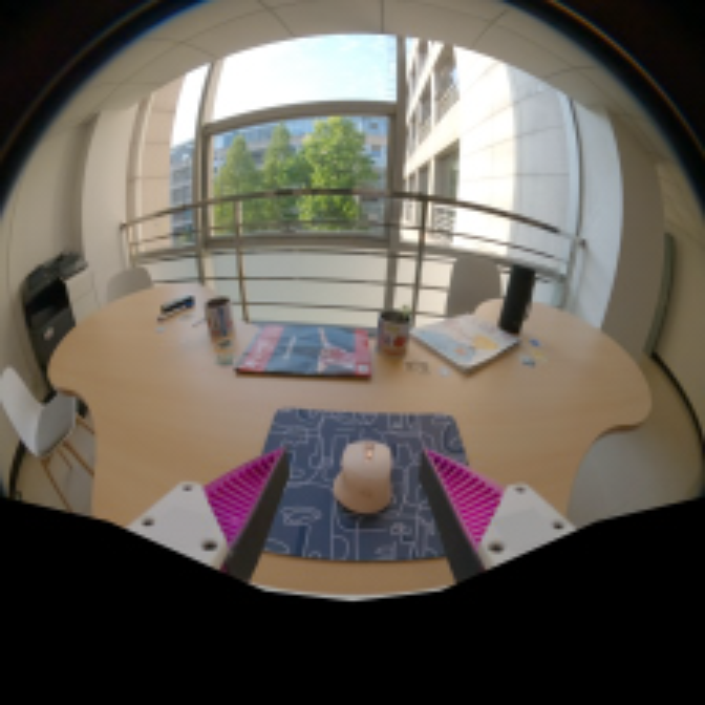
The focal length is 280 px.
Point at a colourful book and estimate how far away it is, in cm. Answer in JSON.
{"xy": [313, 350], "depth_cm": 61.7}
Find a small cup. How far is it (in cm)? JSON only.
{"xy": [391, 325], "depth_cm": 58.0}
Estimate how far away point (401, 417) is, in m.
0.451
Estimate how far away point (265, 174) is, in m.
1.635
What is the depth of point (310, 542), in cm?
26.0
